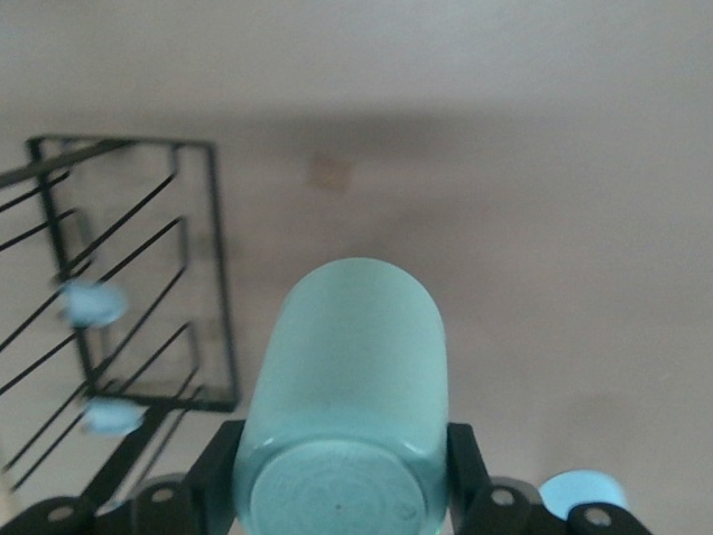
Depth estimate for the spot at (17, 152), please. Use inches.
14.7 inches.
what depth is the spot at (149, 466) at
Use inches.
18.8 inches.
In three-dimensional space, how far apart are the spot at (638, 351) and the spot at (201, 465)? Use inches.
14.0 inches.
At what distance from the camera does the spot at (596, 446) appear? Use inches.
16.5 inches.
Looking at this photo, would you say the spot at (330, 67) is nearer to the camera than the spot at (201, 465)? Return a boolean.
False
